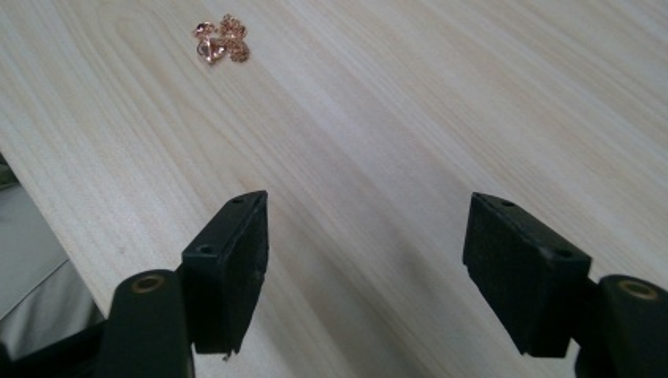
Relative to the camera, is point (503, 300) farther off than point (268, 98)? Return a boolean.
false

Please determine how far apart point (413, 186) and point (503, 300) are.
The real-world distance between point (413, 186) and point (503, 300) is approximately 0.066 m.

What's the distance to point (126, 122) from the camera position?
Relative to the camera, point (126, 122) sits at a depth of 0.144 m.

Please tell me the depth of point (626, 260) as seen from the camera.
The z-distance from the camera to point (626, 260) is 0.132 m.

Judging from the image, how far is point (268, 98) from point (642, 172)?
Point (268, 98) and point (642, 172) sit about 0.161 m from each other.

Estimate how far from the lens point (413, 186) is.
Point (413, 186) appears at a camera distance of 0.139 m.

